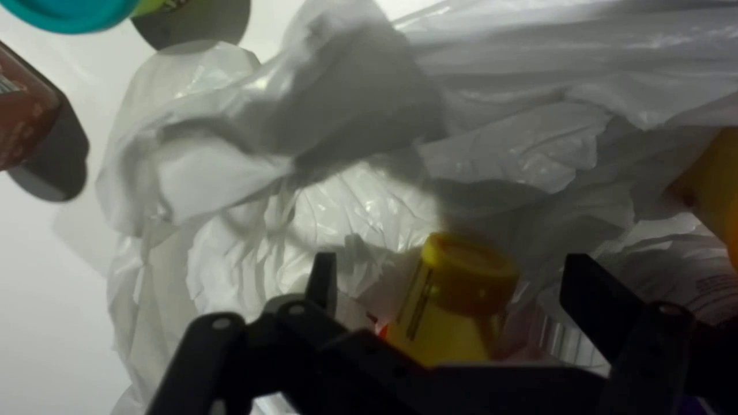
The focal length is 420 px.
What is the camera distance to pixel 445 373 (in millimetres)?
89

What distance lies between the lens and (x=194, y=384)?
0.087 m

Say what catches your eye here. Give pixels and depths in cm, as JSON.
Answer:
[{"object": "yellow tub", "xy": [443, 322], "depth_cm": 15.6}]

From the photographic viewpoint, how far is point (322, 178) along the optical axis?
0.175 meters

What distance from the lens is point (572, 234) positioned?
16.8cm

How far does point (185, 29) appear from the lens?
16.7cm

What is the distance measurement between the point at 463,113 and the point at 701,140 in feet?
0.255

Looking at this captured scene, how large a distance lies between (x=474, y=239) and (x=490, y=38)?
78mm

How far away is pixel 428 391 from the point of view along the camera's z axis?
0.255ft

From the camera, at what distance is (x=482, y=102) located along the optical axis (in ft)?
0.500

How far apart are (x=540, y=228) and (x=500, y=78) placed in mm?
63

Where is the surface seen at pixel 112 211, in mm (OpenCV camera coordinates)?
(-82, 0, 135)

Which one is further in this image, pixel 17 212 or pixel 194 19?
pixel 17 212

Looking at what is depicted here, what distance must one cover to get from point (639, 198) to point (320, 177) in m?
0.122

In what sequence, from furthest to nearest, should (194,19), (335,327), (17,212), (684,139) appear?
(17,212)
(194,19)
(684,139)
(335,327)

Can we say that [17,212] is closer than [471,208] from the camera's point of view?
No

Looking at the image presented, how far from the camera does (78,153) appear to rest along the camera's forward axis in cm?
19.9

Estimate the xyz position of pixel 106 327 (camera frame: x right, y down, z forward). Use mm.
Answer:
(-153, 68, 246)
